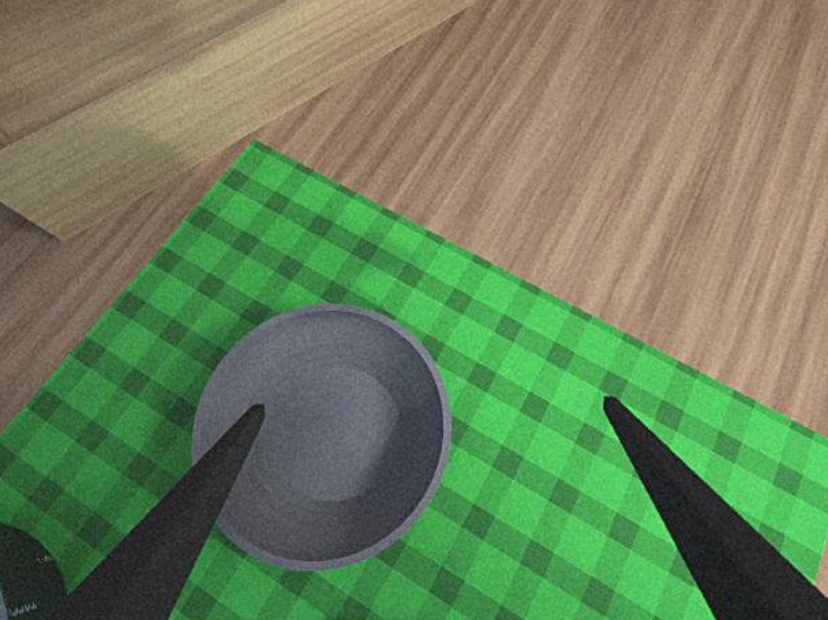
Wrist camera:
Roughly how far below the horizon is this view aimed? Roughly 72 degrees
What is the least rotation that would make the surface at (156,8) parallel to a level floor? Roughly 0 degrees
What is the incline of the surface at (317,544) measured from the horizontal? Roughly 61 degrees
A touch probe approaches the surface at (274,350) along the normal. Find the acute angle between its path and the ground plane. Roughly 31 degrees
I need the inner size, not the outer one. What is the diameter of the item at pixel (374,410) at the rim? Roughly 84 mm
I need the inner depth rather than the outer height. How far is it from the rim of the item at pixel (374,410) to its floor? Roughly 27 mm
